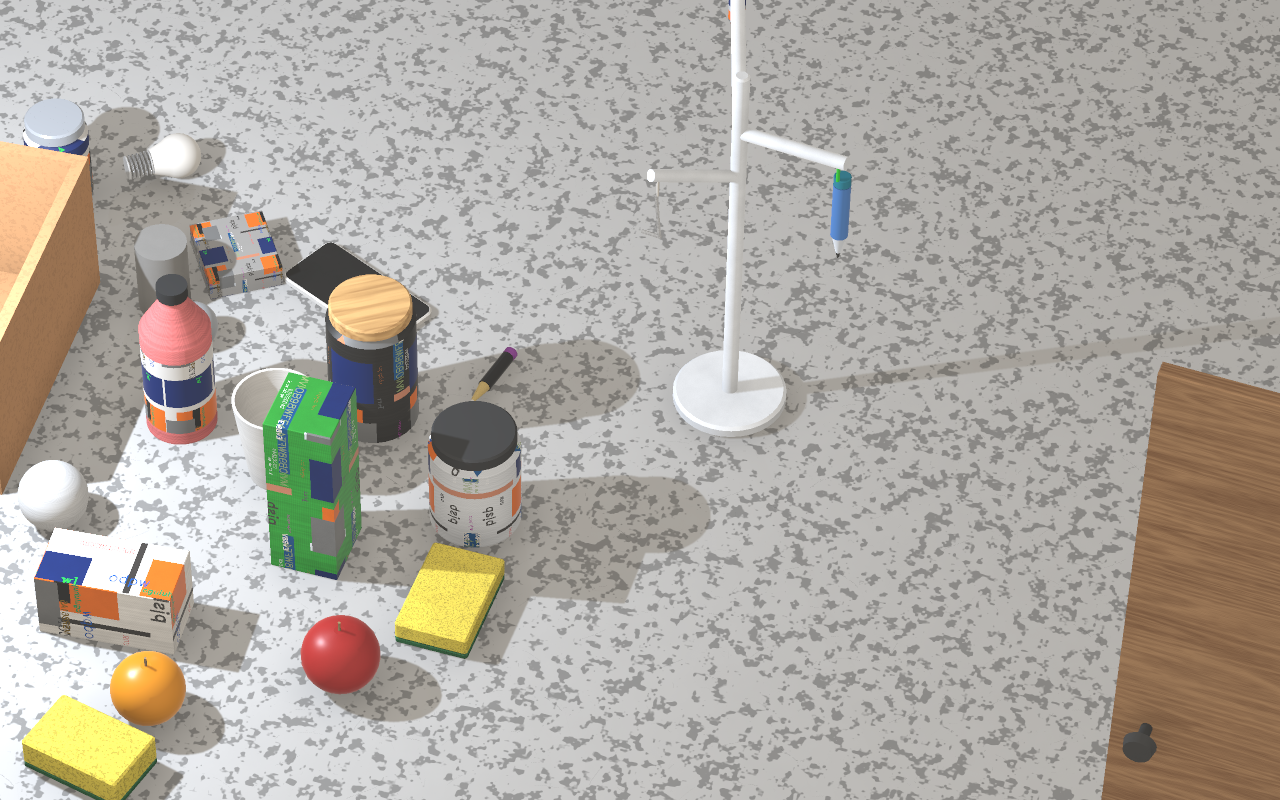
Input: How wide do my fingers need to spread to hold the jar at (474, 474)?
Output: Approximately 0.3 feet.
Input: Measure longest side of the jar at (474, 474).
Output: Approximately 0.5 feet.
Input: What depth would a depth sensor at the camera report for the jar at (474, 474)?
Output: Approximately 14.3 feet.
